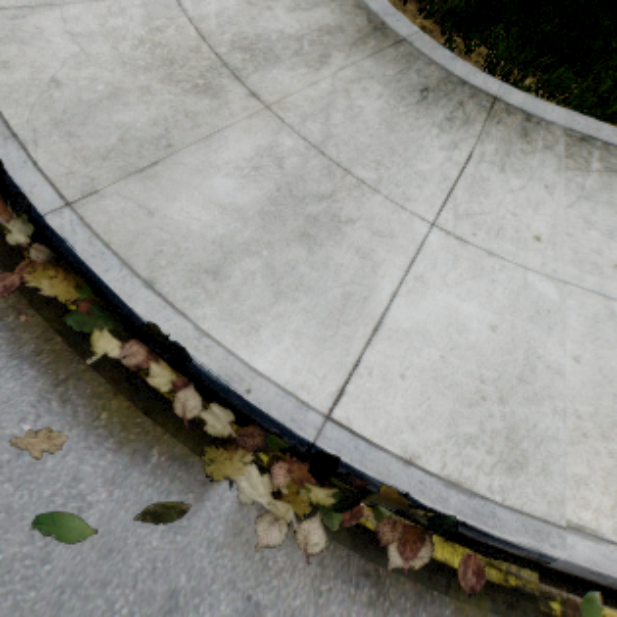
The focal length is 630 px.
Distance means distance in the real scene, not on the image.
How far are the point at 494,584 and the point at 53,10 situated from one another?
384 cm

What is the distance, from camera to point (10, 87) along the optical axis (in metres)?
3.20

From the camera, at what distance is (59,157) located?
3.06m

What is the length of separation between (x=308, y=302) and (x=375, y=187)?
91cm

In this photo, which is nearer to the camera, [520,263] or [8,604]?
[8,604]

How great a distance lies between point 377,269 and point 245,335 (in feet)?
2.68

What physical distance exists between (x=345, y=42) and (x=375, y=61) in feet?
0.80

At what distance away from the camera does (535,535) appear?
108 inches

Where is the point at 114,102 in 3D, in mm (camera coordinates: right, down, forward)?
(-1074, -1139, 3342)

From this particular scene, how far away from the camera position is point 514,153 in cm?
400

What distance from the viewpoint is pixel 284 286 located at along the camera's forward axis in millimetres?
3037

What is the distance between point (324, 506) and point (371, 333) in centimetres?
82

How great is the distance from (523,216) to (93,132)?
2473 mm

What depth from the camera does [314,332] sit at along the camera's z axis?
2.96m

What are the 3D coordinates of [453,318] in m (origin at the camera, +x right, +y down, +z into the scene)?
(0.72, 0.04, 3.22)

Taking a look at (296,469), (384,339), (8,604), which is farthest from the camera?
(384,339)

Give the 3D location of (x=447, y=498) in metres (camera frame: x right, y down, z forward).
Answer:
(0.58, 0.79, 2.73)

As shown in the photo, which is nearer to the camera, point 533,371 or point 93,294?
point 93,294

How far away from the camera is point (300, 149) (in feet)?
11.6

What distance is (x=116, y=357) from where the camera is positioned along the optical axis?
2820 millimetres

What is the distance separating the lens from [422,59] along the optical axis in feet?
14.0

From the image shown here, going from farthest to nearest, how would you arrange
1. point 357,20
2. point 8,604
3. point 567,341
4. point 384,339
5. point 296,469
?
point 357,20
point 567,341
point 384,339
point 296,469
point 8,604
